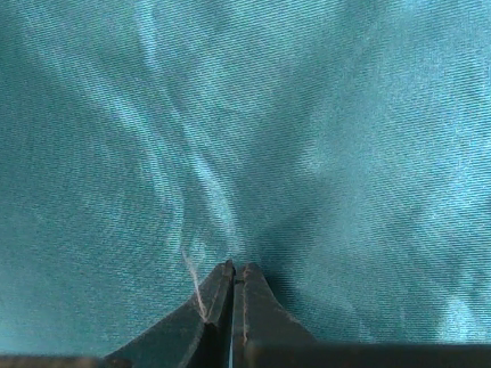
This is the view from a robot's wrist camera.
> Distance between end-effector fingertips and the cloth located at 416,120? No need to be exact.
3 inches.
